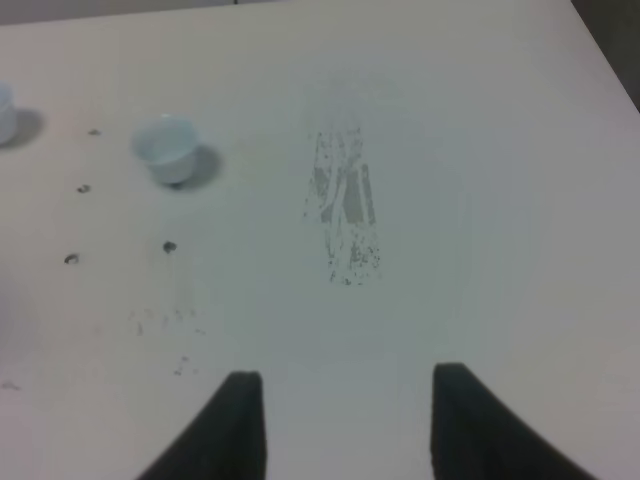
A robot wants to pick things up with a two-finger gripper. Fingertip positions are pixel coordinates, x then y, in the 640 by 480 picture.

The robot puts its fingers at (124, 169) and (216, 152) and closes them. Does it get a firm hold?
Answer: Yes

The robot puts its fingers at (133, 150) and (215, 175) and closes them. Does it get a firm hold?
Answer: Yes

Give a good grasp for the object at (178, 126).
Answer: [[125, 176], [215, 152]]

